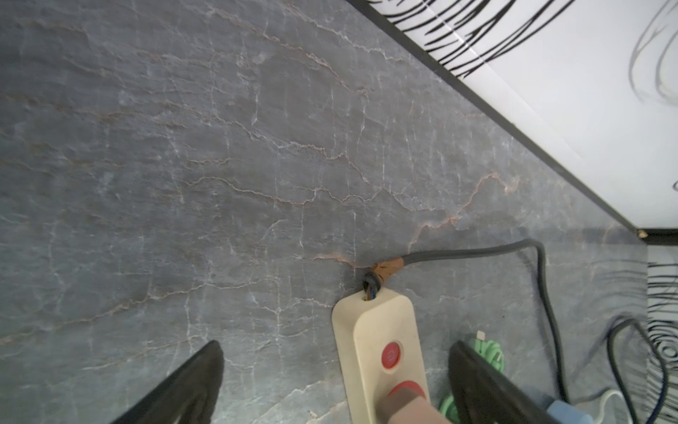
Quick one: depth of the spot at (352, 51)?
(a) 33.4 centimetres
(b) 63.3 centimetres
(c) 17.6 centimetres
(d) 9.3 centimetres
(c) 17.6 centimetres
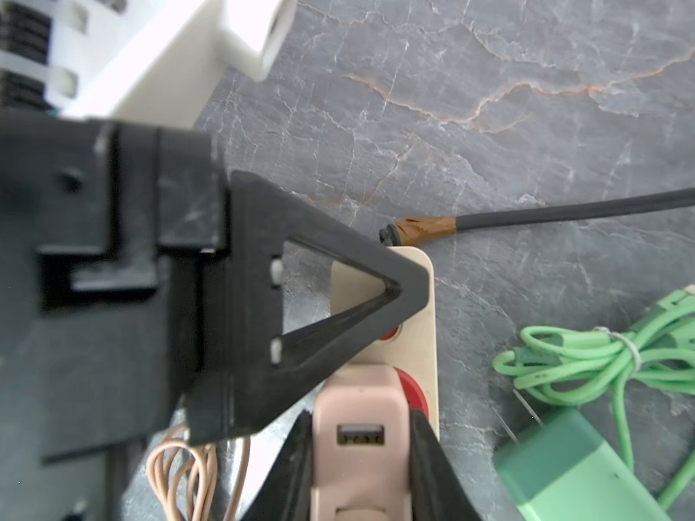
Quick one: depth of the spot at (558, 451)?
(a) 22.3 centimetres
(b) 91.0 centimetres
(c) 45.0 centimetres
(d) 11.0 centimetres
(d) 11.0 centimetres
